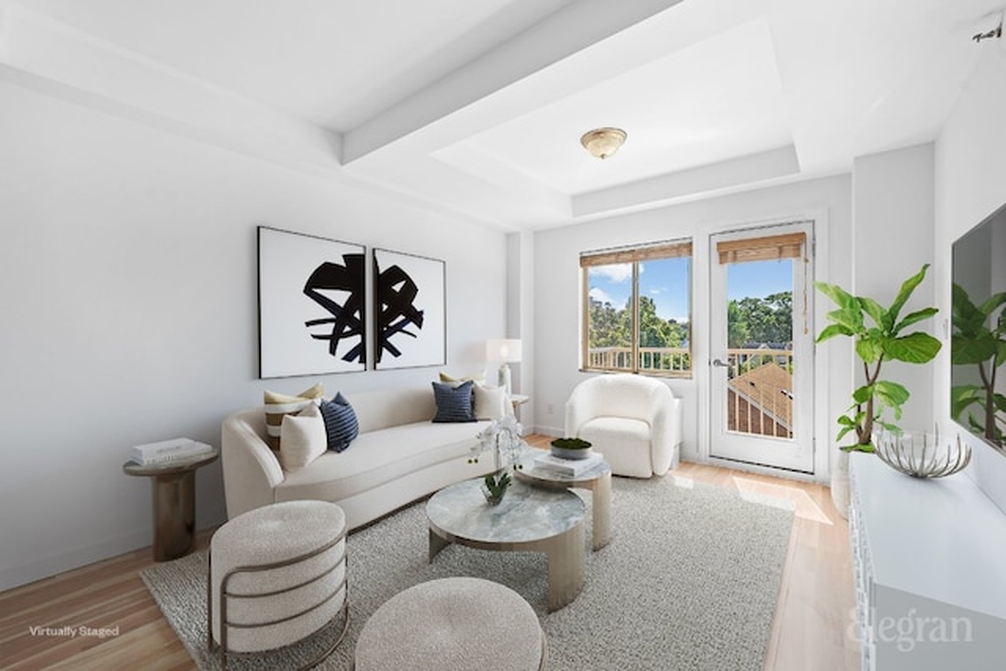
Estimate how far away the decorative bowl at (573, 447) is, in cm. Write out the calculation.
Edges: (550, 449), (591, 449)
Physical size ≈ 25.7 cm
Size in pixels = 591 − 550 = 41 px
Focal length ≈ 440 px
Distance from the camera = focal length × physical size / size in pixels = 440 × 25.7 / 41 = 275.8 cm
